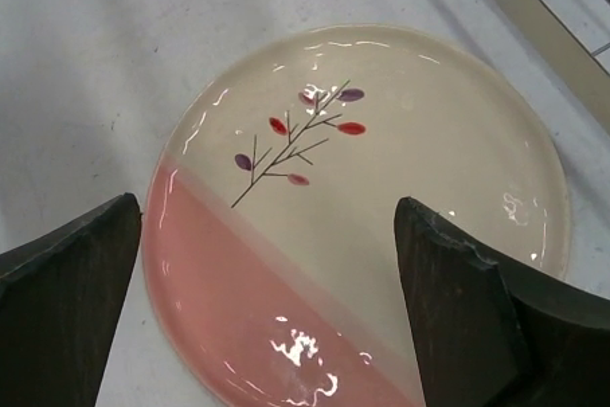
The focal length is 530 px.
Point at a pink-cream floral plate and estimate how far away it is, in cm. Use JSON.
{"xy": [289, 164], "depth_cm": 28.7}
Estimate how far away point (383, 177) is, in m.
0.272
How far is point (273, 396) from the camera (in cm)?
24.1
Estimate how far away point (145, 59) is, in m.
0.344
